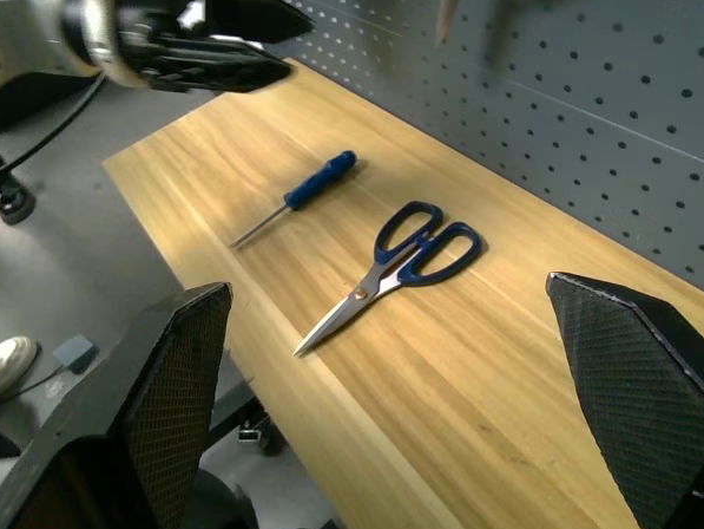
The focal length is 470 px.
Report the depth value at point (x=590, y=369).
9 centimetres
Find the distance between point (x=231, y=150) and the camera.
55 centimetres
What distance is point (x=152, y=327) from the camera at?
7 centimetres
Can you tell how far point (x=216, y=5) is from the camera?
29 centimetres
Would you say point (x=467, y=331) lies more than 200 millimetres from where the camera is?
Yes
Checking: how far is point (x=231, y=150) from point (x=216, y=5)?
26 centimetres
